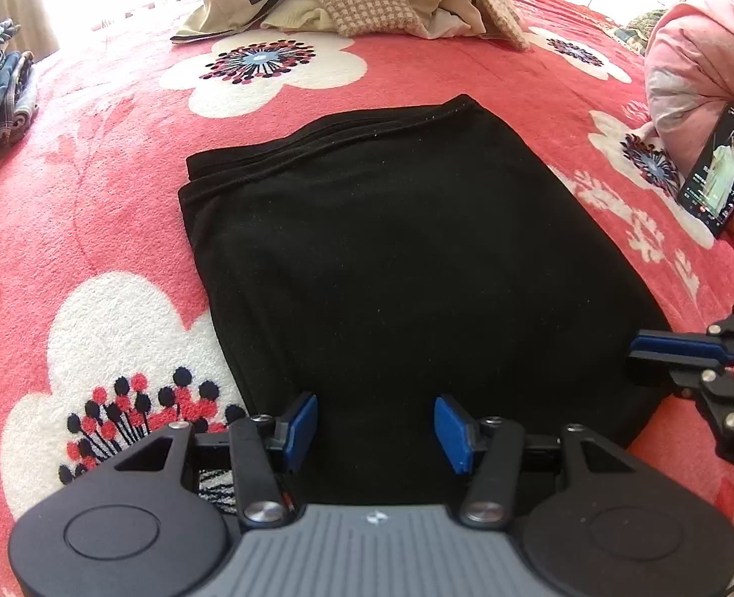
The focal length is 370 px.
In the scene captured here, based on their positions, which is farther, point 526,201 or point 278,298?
point 526,201

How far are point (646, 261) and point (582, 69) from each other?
478 millimetres

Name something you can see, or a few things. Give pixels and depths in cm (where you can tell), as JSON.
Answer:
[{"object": "bed", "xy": [112, 163], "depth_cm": 25.0}, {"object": "black garment", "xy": [398, 273], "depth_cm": 19.3}, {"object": "phone", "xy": [723, 168]}, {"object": "pink quilt", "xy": [698, 57]}]

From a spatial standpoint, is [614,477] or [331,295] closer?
[614,477]

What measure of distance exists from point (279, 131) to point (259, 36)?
0.271 meters

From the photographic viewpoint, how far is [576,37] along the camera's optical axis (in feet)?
2.066

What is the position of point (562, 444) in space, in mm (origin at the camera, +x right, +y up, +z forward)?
(49, -36, 79)

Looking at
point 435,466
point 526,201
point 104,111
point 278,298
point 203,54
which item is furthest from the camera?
point 203,54

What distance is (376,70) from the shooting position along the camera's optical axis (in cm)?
35.0

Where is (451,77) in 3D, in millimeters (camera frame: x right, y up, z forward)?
(94, 252, 361)

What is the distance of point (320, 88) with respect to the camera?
31.7 centimetres

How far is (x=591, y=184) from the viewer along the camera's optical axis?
0.278 meters

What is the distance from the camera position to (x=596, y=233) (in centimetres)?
21.2

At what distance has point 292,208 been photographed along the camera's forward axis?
8.37 inches

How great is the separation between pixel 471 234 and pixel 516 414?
0.103 meters

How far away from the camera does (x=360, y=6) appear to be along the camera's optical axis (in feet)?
1.286

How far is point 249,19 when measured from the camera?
40.9cm

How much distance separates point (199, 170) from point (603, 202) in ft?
1.051
